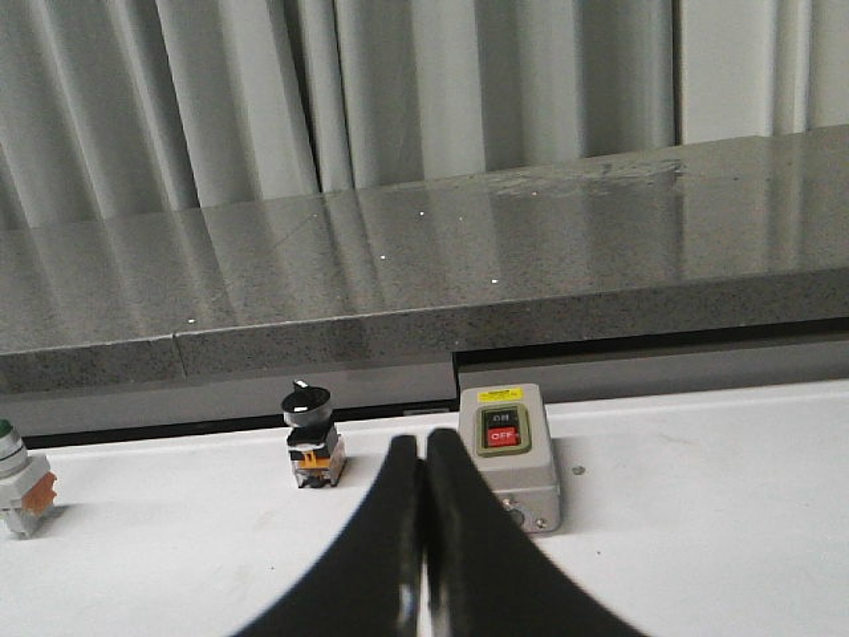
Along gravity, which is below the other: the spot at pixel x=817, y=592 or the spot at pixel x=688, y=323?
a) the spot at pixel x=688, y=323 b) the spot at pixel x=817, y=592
b
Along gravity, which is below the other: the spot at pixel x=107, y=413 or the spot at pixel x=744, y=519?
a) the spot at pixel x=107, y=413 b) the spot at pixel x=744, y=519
b
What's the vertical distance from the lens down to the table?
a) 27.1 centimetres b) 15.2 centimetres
a
